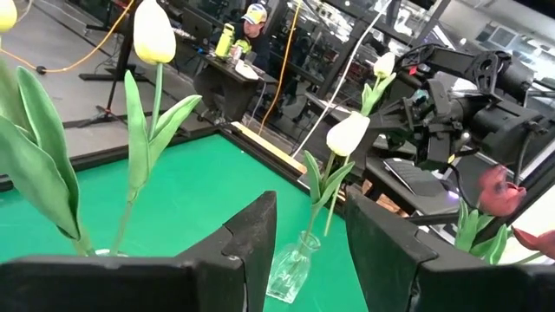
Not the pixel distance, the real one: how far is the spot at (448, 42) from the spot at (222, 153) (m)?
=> 1.02 m
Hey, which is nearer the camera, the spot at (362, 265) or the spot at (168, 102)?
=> The spot at (362, 265)
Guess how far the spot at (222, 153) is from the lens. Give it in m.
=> 0.75 m
